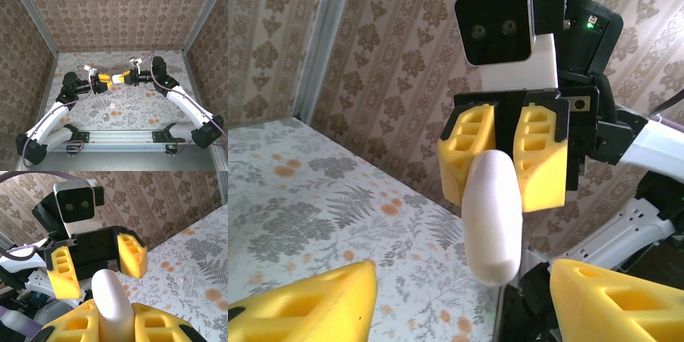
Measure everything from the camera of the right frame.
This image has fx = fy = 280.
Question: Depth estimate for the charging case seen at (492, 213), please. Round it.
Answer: ~10 cm

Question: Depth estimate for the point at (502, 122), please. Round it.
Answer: ~19 cm

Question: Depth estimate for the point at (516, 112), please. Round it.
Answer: ~18 cm

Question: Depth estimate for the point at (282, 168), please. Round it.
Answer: ~60 cm

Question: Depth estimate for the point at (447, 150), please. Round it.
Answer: ~14 cm

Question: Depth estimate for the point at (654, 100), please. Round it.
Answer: ~63 cm

